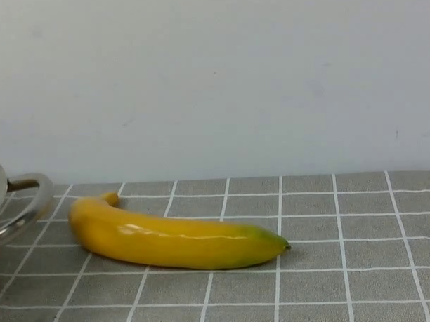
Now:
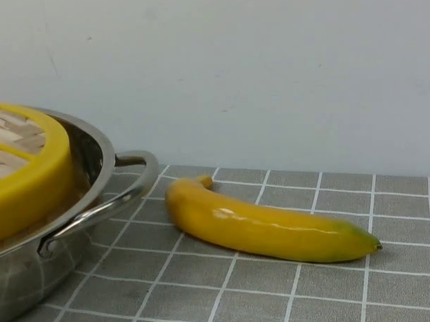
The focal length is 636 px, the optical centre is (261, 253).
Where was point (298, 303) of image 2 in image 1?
[211, 311]
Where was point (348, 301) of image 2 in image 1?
[261, 304]
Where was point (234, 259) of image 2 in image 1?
[144, 274]
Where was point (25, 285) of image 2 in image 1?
out of view
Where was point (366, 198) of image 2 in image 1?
[274, 200]
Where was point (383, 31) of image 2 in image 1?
[272, 35]
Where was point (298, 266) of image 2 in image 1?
[210, 274]
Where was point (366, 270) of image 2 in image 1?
[277, 271]
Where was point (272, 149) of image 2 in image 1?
[177, 159]
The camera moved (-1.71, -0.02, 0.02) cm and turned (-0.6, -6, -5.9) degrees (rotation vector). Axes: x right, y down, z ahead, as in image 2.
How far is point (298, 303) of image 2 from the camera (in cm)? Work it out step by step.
In image 1: (211, 311)
Lens distortion: small
With the camera's turn undone = (211, 311) rotated by (0.6, 6, 5.9) degrees = (272, 302)
Disparity in x = 272 − 298 = -26 px
Pixels from centre = 272 − 261 = 11 px
Depth = (focal length × move right − pixels from centre × move ahead) ÷ disparity = (636 × (-1.71) − 11 × 0.02) ÷ (-26) = (-1087.56 − 0.22) ÷ (-26) = -1087.78 ÷ (-26) = 41.8 cm
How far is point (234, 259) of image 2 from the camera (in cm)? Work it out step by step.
In image 1: (144, 274)
Lens distortion: small
With the camera's turn undone = (144, 274) rotated by (0.6, 6, 5.9) degrees = (211, 259)
Disparity in x = 211 − 234 = -23 px
Pixels from centre = 211 − 261 = -50 px
Depth = (focal length × move right − pixels from centre × move ahead) ÷ disparity = (636 × (-1.71) − (-50) × 0.02) ÷ (-23) = (-1087.56 − (-1)) ÷ (-23) = -1086.56 ÷ (-23) = 47.2 cm
